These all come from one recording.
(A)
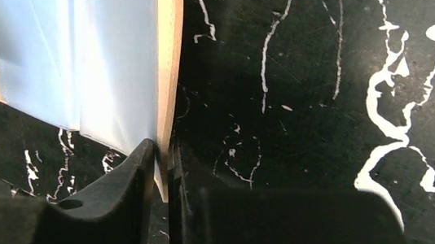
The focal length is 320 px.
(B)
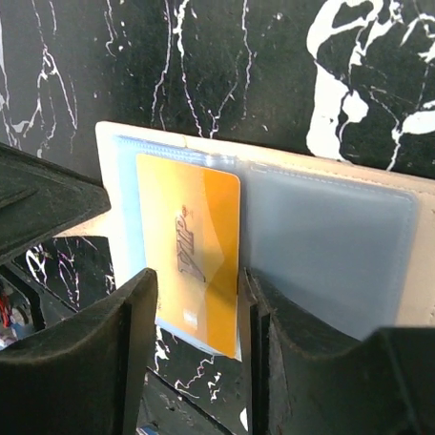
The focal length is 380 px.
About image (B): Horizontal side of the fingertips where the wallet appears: right
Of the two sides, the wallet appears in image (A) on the left.
